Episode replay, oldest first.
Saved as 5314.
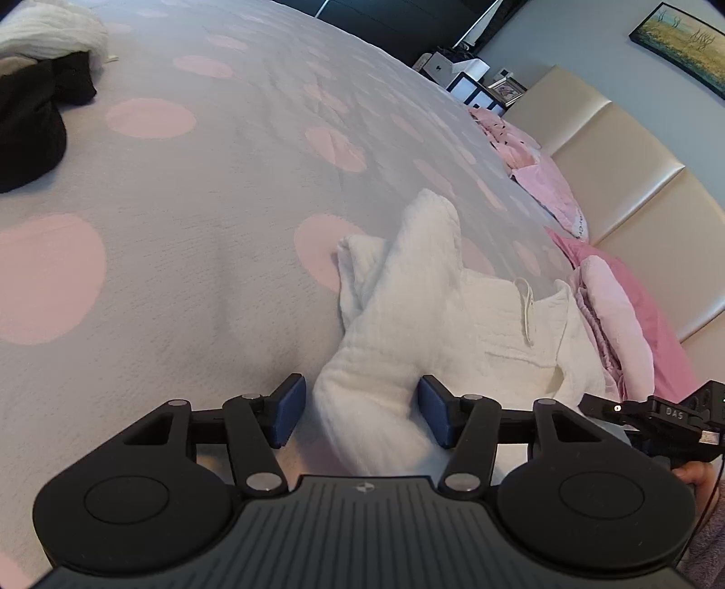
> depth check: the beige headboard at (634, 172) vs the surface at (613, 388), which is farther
the beige headboard at (634, 172)
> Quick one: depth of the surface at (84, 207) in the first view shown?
12.4 cm
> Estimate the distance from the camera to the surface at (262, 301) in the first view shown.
16.4 cm
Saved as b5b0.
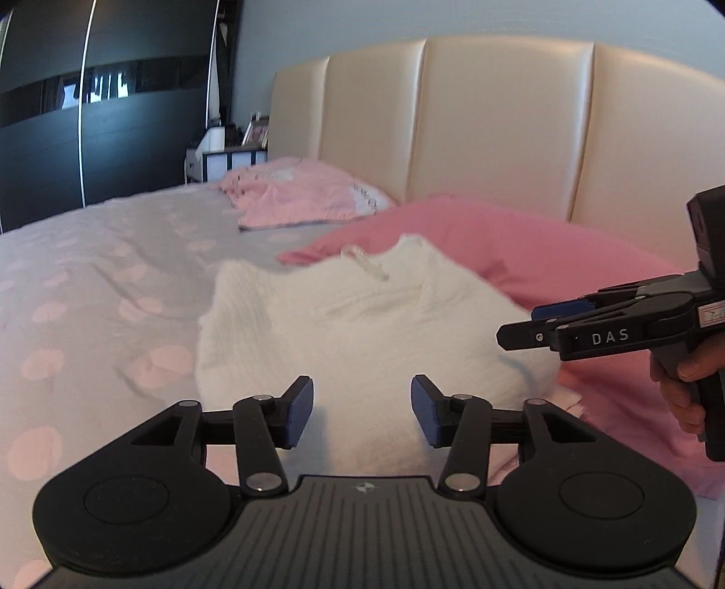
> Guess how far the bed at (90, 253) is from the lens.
56.6 cm
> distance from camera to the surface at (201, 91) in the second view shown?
175.1 cm
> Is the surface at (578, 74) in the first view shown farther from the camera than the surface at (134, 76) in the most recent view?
nope
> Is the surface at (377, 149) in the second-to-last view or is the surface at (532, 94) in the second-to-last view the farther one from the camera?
the surface at (532, 94) in the second-to-last view
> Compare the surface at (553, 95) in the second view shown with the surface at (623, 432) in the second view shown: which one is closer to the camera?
the surface at (623, 432) in the second view shown
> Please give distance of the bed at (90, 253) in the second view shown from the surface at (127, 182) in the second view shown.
160.6 cm
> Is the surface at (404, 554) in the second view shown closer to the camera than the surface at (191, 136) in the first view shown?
yep
